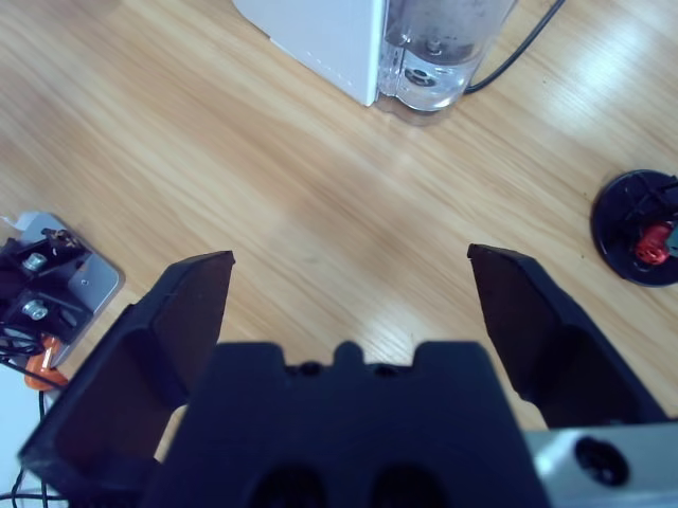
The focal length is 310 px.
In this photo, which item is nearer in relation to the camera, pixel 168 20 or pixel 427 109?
pixel 427 109

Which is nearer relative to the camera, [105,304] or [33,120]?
[105,304]

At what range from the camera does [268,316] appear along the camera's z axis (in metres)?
0.291

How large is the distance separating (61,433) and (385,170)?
0.292 m

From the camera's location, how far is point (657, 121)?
0.991ft

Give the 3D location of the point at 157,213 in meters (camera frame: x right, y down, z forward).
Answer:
(-0.184, -0.054, 0.303)

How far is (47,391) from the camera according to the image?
0.927 feet

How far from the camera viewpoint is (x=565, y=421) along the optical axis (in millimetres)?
76

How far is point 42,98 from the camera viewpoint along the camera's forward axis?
0.317 metres

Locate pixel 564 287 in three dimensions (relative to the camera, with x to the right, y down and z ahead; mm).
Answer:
(199, 17, 289)

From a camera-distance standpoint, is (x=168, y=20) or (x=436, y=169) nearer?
(x=436, y=169)

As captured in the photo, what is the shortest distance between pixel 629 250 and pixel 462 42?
233mm

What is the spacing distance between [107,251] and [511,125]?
40.8 centimetres

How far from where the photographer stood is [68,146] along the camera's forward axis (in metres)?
0.311

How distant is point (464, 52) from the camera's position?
217 millimetres

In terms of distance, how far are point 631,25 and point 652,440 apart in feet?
1.523

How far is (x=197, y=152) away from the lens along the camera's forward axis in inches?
12.12

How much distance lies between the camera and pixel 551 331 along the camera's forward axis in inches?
2.93

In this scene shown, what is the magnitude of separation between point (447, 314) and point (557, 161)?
0.183 m

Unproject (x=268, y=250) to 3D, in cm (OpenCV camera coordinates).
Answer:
(-7.5, -1.8, 29.7)

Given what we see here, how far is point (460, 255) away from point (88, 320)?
1.142 feet
